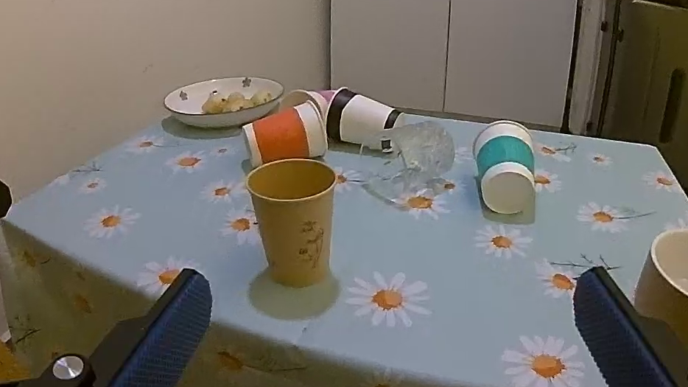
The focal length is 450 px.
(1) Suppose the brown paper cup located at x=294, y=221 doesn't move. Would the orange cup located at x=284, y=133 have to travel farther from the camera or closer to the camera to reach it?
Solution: Closer.
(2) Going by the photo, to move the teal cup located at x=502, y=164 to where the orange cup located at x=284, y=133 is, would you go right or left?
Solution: Left.
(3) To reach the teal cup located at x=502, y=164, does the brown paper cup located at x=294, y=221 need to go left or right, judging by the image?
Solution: Right.
